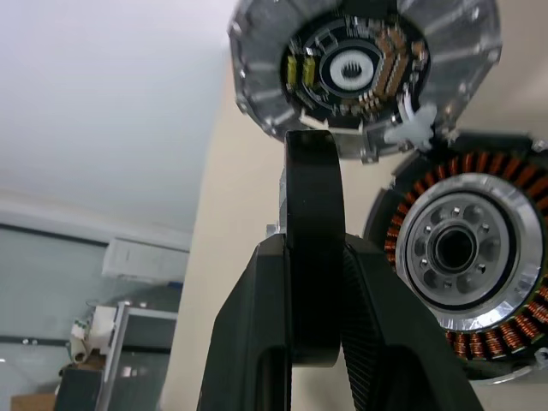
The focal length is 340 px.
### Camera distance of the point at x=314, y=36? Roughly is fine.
The distance between the lens and the point at x=314, y=36 is 5 in.

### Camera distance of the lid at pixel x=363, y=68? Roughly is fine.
The distance between the lens and the lid at pixel x=363, y=68 is 5 in.

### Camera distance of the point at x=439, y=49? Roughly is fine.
The distance between the lens and the point at x=439, y=49 is 4 in.

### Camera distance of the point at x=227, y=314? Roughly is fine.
The distance between the lens and the point at x=227, y=314 is 3 in.

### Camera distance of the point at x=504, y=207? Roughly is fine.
The distance between the lens and the point at x=504, y=207 is 4 in.

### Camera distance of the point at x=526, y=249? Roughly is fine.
The distance between the lens and the point at x=526, y=249 is 4 in.

